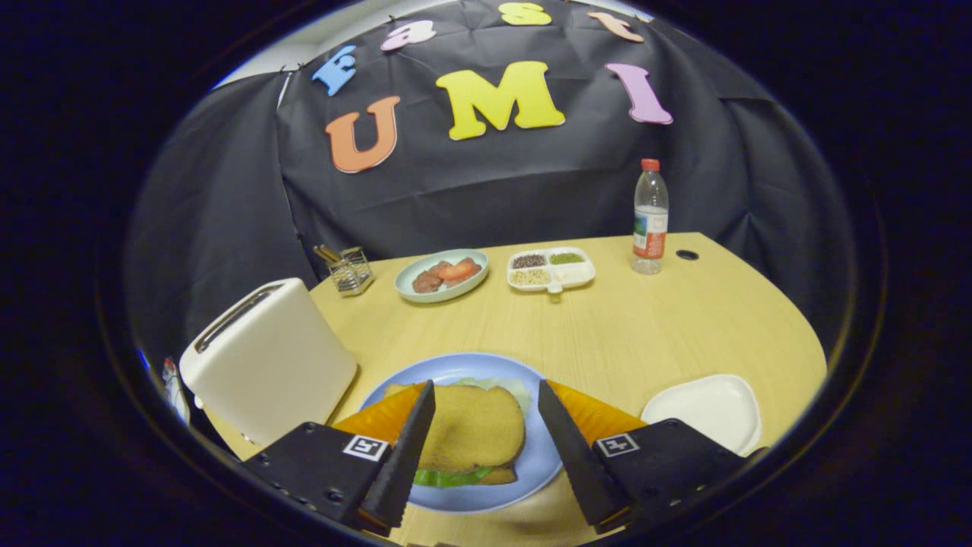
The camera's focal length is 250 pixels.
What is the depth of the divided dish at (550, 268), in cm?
47.8
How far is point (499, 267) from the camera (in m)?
0.544
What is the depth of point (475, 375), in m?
0.252
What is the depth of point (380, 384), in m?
0.227
